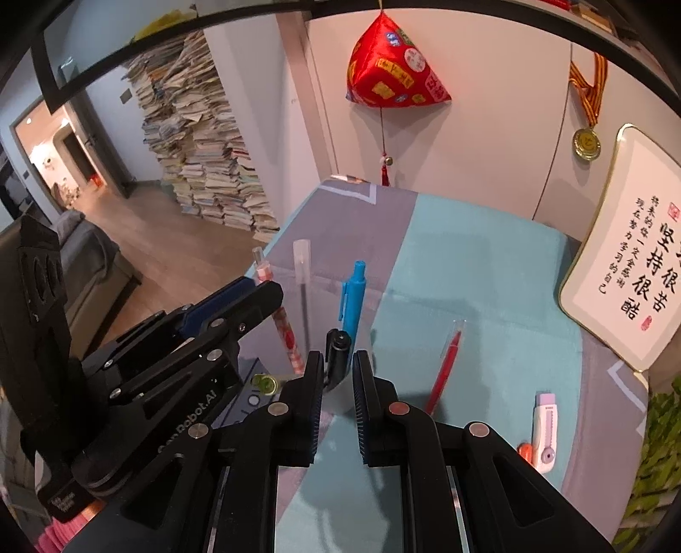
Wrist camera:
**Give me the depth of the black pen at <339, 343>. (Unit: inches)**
4.6 inches.

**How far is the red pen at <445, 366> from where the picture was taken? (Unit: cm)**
22.6 centimetres.

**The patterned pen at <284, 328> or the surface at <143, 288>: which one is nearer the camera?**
The patterned pen at <284, 328>.

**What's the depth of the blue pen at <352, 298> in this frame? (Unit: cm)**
15.1 centimetres.

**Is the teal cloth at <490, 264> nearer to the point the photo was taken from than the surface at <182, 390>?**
No.

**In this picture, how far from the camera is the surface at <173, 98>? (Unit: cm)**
66.5 centimetres.

